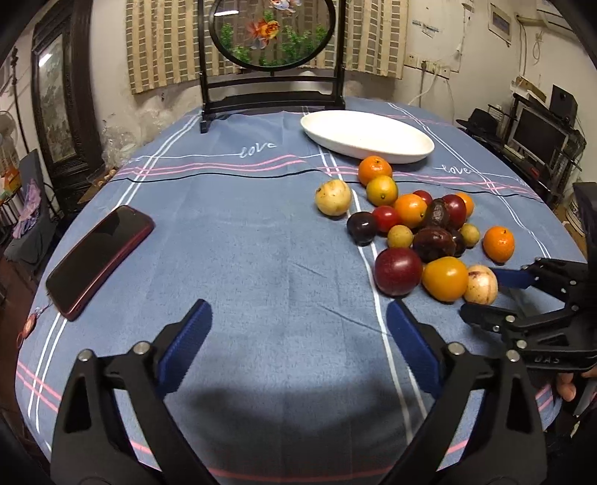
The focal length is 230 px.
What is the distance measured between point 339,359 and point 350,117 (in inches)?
19.11

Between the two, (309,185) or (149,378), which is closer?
(149,378)

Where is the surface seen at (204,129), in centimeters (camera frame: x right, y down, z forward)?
(-21.3, -24.3, 44.6)

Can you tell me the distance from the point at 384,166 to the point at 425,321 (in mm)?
193

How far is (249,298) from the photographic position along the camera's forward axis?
0.17 metres

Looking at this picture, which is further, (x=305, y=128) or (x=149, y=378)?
(x=305, y=128)

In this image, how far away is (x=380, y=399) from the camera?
0.361 ft

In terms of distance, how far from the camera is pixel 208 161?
32.6 cm

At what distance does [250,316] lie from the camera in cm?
15.8

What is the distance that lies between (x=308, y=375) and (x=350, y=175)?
0.839ft

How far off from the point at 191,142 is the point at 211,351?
0.40 metres

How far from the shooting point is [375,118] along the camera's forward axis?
1.495 ft

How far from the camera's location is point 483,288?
0.471ft

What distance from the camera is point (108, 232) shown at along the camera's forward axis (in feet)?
0.66

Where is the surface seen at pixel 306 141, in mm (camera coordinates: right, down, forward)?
(14, -165, 374)

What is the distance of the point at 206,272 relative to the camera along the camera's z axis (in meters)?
0.18

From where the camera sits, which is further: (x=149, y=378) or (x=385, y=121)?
(x=385, y=121)

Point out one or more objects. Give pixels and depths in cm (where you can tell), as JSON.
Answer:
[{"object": "dark red phone", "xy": [99, 257]}, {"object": "empty white oval dish", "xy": [368, 135], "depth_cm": 41.5}, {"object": "black-framed round fish screen", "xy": [272, 33]}, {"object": "blue tablecloth", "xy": [243, 231], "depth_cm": 22.1}]
